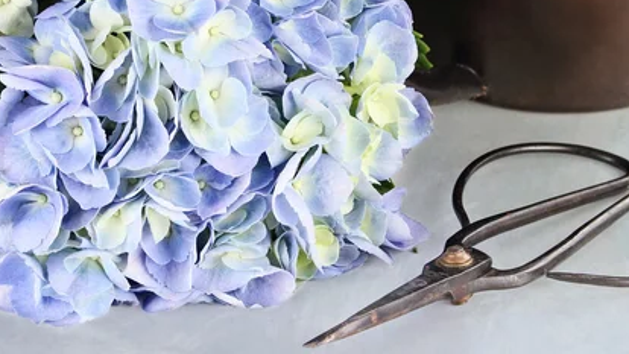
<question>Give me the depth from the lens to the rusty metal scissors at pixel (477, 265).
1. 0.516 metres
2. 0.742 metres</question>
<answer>2. 0.742 metres</answer>
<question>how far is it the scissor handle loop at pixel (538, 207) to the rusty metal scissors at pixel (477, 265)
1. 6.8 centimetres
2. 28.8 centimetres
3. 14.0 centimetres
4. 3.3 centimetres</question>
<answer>1. 6.8 centimetres</answer>
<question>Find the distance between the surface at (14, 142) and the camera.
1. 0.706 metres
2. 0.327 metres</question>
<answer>1. 0.706 metres</answer>
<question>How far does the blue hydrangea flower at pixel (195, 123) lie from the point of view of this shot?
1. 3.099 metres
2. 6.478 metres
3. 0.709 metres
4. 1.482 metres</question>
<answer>3. 0.709 metres</answer>
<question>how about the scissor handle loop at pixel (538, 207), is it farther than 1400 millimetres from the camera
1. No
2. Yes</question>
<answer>1. No</answer>
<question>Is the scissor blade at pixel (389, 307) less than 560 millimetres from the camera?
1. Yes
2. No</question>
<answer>2. No</answer>
